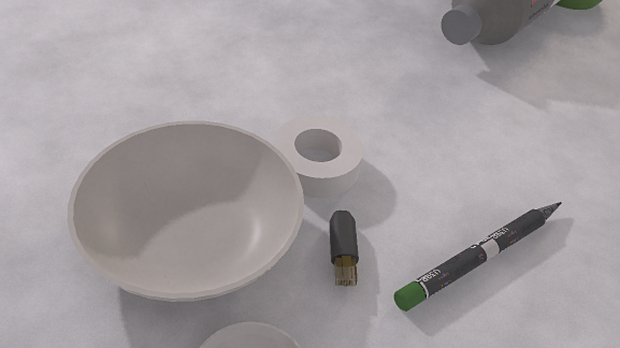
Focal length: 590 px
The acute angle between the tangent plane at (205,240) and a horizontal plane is 0 degrees.
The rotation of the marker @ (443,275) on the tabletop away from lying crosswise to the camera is 35 degrees.
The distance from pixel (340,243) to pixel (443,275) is 6.1 centimeters.
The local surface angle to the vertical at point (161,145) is 32 degrees.
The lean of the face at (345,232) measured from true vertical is 89 degrees.
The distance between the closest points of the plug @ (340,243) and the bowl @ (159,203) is 2.6 centimeters.
